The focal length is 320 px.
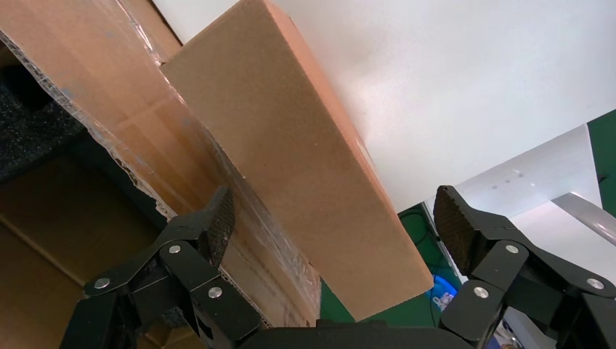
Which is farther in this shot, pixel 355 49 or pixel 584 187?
pixel 584 187

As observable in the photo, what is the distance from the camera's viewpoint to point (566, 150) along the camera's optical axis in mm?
749

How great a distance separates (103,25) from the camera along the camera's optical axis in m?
0.223

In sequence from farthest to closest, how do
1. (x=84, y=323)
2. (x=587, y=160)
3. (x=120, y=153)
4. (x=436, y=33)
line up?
1. (x=587, y=160)
2. (x=436, y=33)
3. (x=120, y=153)
4. (x=84, y=323)

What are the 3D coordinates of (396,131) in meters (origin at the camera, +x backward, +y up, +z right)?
(-0.382, 0.057, 0.106)

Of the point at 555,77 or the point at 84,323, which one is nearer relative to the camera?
the point at 84,323

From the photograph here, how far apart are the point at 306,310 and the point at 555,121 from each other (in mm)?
377

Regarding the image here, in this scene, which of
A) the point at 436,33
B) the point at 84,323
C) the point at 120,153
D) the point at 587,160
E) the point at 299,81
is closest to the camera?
the point at 84,323

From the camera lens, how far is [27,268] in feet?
1.225

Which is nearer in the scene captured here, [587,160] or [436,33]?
[436,33]

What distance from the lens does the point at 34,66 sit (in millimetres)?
162

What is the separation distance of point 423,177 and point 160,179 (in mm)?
327

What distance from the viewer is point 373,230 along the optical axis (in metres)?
0.168

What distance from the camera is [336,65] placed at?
33.4 cm

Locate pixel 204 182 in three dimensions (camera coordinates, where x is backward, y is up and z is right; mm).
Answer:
(-258, -4, -85)

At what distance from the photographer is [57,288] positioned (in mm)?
393

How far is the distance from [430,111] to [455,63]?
0.057m

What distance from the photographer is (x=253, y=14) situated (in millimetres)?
119

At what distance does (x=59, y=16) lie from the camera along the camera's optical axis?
18.9cm

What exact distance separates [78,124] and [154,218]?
0.707 feet

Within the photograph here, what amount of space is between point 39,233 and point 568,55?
2.160 ft

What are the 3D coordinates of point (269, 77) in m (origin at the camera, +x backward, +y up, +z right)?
(-0.131, 0.042, -0.016)

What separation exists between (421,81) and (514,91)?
11.4 cm
